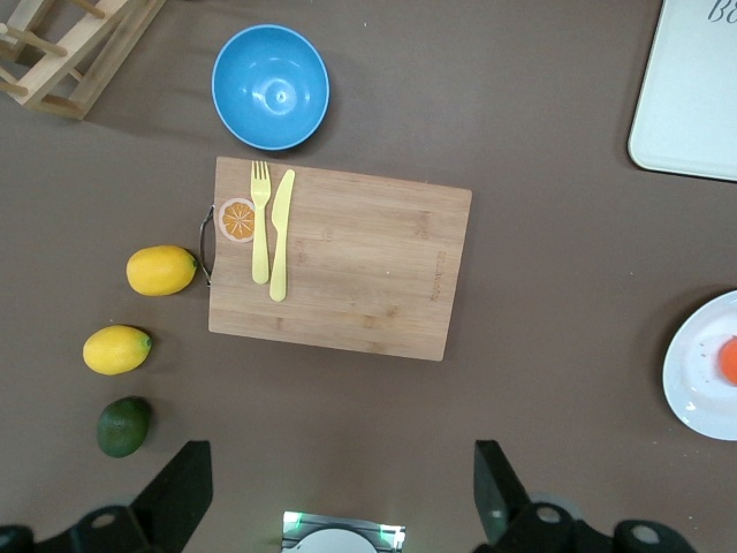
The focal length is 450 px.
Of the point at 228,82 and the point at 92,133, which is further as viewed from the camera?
the point at 92,133

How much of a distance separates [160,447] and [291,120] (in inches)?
20.41

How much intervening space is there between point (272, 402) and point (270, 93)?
0.424 meters

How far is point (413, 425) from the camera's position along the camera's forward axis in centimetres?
66.2

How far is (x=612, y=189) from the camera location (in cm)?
58.5

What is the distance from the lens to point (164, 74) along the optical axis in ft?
1.822

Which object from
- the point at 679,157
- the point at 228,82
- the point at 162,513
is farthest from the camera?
the point at 679,157

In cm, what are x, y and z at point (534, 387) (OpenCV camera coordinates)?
(23.7, 15.5, 64.8)

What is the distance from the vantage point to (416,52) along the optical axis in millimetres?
548

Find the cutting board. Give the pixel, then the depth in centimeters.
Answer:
[344,259], 59.6 centimeters

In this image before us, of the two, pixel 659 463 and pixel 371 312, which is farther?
pixel 659 463

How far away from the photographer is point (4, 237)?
60.2cm

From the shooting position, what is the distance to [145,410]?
63.8 centimetres

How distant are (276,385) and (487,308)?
0.321 metres

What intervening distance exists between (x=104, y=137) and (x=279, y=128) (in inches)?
9.15

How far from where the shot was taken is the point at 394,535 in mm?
708

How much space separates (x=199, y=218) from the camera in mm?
595

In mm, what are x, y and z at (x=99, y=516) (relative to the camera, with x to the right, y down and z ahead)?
(-64, 55, 104)
